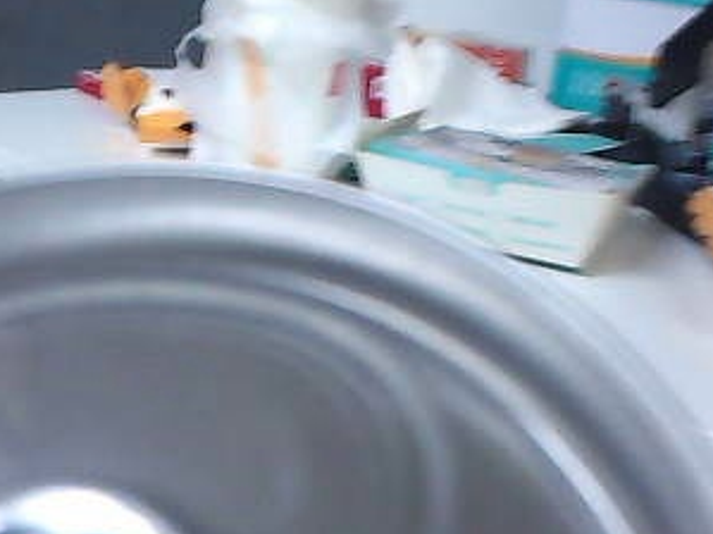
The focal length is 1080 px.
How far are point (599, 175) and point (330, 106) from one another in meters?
0.146

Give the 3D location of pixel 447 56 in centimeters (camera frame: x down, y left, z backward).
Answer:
(-15.9, -6.8, -80.8)

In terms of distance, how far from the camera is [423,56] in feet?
2.595

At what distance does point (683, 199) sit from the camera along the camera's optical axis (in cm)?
63.7

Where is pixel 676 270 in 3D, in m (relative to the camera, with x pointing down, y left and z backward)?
(0.001, -0.162, -0.556)

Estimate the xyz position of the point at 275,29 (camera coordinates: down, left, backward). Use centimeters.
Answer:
(-12.5, 4.3, -56.1)

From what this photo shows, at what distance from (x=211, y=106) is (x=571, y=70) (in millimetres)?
436

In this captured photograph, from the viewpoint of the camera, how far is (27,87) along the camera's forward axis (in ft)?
4.502

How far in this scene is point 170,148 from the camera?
0.637 metres

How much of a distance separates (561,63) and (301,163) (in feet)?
1.398

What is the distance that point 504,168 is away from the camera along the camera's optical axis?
540mm

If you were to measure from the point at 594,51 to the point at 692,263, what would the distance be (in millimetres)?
394

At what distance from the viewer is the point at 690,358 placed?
0.442 meters

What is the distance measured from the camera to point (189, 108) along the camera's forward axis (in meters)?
0.620

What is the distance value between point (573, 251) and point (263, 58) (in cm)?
19.1

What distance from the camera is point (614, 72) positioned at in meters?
0.908

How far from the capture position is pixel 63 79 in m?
1.366
